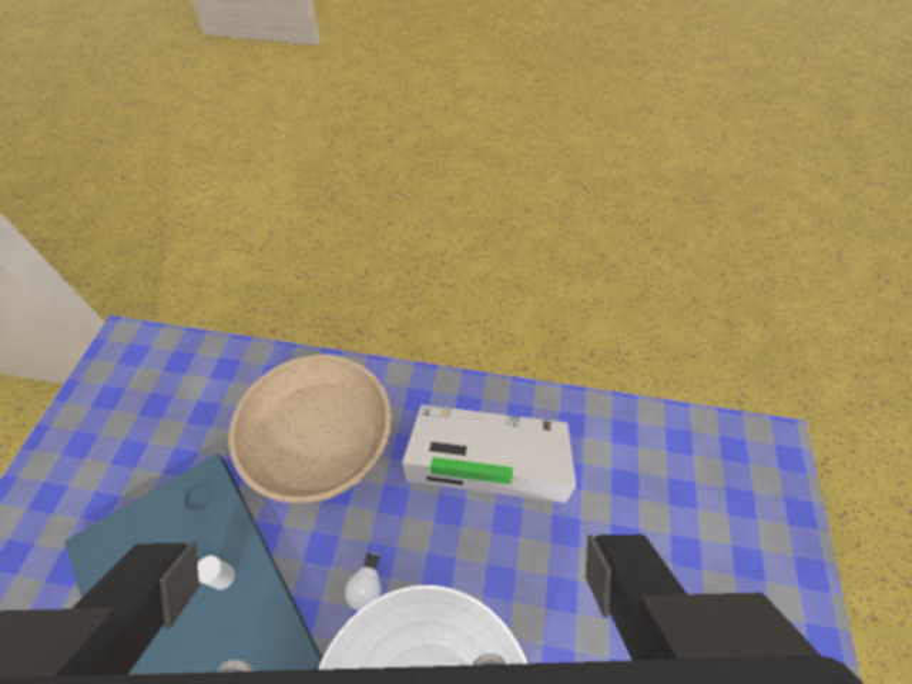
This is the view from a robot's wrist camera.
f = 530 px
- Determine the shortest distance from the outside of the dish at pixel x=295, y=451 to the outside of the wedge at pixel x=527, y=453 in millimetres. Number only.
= 19
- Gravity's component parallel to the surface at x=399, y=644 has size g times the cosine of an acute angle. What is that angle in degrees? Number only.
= 41
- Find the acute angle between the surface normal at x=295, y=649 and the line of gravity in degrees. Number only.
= 0
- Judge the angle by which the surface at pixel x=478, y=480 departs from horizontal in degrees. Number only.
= 90
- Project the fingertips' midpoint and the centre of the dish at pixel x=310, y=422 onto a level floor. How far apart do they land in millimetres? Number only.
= 205
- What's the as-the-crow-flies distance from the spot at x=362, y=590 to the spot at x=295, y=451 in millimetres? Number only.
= 141
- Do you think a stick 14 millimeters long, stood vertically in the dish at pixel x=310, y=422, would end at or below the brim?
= yes
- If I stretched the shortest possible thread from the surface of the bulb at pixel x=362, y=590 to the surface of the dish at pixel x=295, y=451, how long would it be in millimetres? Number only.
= 51
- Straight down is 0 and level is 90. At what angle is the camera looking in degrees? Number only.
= 33
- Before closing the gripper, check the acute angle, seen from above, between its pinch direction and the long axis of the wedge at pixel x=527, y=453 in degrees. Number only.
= 9
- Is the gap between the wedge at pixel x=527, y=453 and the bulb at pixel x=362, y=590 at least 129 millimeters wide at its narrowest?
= no
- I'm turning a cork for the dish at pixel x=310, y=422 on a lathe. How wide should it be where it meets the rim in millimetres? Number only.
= 132
